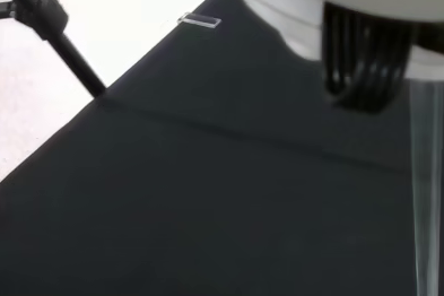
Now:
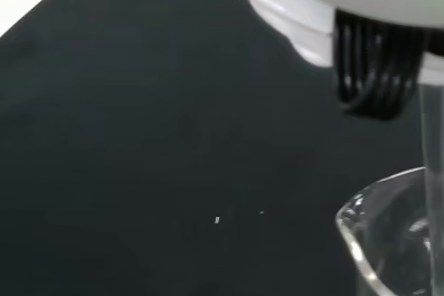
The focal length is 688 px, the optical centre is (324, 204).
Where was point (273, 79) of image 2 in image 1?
[203, 238]
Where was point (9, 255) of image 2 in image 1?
out of view
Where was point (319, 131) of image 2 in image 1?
[242, 279]
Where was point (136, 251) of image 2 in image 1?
out of view
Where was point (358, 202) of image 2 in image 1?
out of view
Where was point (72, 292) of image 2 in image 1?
out of view
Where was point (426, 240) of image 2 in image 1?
out of view
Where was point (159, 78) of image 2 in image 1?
[107, 242]
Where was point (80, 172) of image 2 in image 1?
out of view
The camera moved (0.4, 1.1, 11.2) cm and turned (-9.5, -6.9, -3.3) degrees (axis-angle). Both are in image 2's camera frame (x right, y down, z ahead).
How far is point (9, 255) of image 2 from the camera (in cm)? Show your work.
In image 1: out of view, so can't triangulate
Depth by eye ~ 36.6 cm
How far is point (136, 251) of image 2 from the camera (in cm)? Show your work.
In image 1: out of view, so can't triangulate
Depth by eye ~ 36.3 cm
